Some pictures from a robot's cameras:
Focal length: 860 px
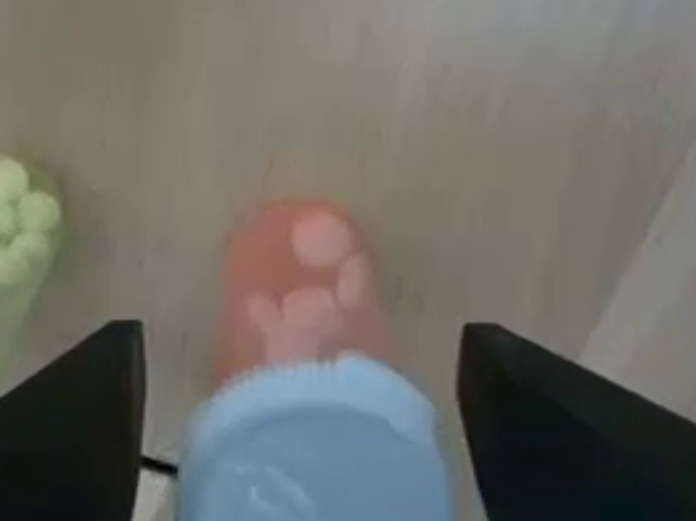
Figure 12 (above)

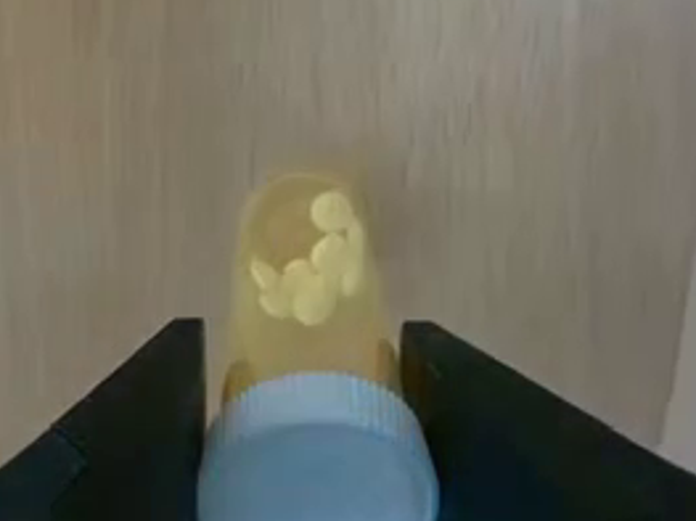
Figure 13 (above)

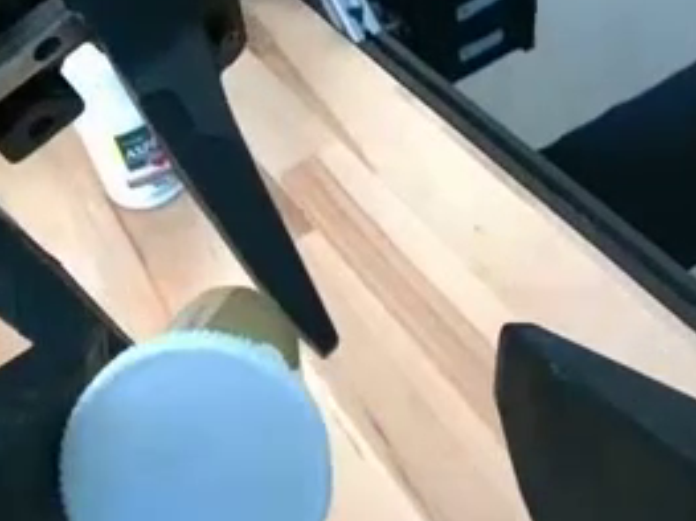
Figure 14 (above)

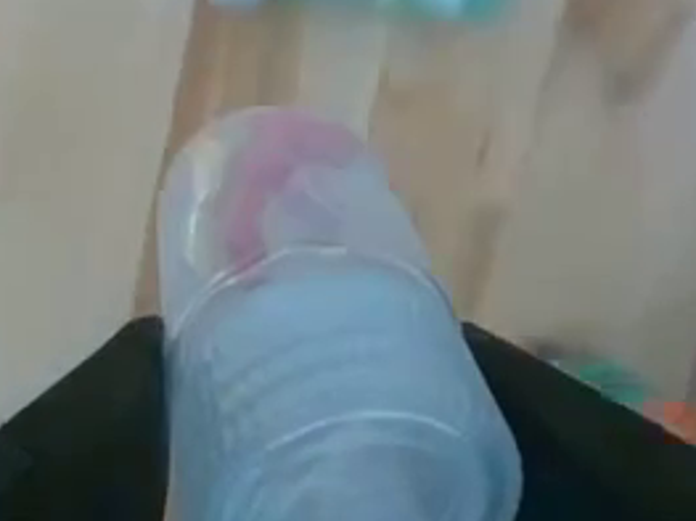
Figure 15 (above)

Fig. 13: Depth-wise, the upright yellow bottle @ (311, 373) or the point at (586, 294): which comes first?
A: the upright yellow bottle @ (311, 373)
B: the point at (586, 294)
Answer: A
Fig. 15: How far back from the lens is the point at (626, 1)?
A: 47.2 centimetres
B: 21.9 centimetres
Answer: B
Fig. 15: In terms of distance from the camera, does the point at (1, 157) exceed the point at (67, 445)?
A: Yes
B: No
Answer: A
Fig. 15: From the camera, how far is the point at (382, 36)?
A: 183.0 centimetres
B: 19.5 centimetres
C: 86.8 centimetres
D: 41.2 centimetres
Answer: B
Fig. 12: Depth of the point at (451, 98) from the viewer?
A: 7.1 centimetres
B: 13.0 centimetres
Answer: B
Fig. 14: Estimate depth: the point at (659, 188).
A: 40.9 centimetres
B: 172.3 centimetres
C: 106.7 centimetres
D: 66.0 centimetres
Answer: D
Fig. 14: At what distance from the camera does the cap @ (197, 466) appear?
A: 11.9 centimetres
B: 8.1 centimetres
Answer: B
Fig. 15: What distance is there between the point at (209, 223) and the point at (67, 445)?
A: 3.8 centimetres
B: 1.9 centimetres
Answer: A
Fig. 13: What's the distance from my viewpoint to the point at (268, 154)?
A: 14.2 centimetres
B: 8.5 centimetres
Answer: A
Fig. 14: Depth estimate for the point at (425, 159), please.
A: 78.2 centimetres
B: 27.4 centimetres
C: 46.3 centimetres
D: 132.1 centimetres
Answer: C
